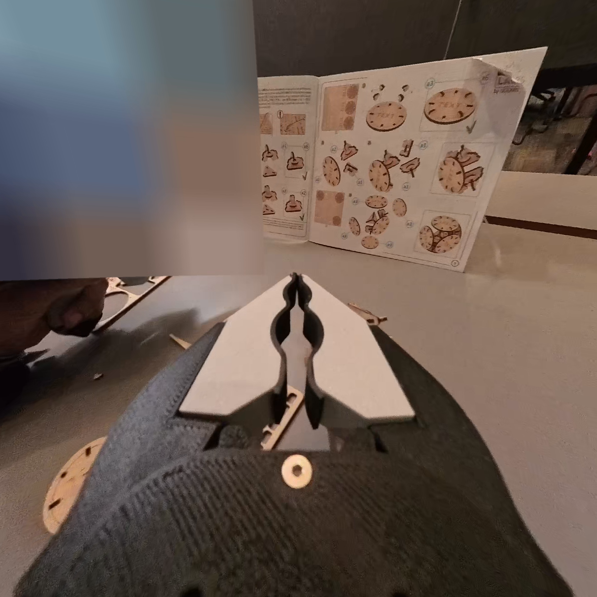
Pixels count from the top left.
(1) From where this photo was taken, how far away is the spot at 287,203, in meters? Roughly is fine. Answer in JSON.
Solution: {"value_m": 0.32}
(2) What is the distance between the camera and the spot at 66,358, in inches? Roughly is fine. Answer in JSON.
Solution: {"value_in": 10}
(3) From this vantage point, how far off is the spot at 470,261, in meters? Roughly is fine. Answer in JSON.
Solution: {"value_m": 0.26}
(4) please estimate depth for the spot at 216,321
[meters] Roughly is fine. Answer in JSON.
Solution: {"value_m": 0.25}
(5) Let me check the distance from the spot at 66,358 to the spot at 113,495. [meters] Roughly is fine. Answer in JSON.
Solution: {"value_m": 0.27}
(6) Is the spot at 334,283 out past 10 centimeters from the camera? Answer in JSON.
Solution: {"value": true}
